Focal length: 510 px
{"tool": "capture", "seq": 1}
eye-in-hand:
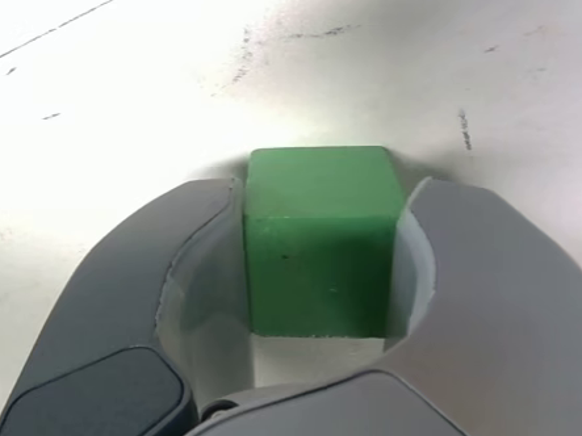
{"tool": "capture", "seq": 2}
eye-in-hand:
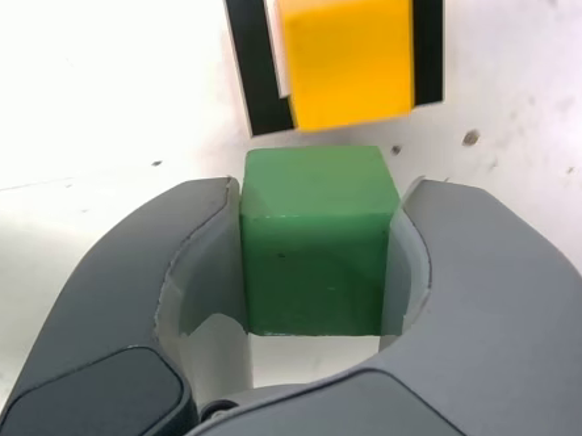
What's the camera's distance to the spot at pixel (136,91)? 249 mm
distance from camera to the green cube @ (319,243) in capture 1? 118 mm
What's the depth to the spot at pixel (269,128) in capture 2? 265 mm
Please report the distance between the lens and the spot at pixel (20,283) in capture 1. 184 mm
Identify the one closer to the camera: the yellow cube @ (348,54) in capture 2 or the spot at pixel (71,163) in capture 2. the yellow cube @ (348,54) in capture 2
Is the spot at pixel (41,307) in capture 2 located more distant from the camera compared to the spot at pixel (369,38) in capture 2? yes
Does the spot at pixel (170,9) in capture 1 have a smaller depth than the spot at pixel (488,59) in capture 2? yes
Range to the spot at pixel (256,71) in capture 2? 250 mm
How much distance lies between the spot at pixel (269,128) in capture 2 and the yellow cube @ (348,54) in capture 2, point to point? 99 mm
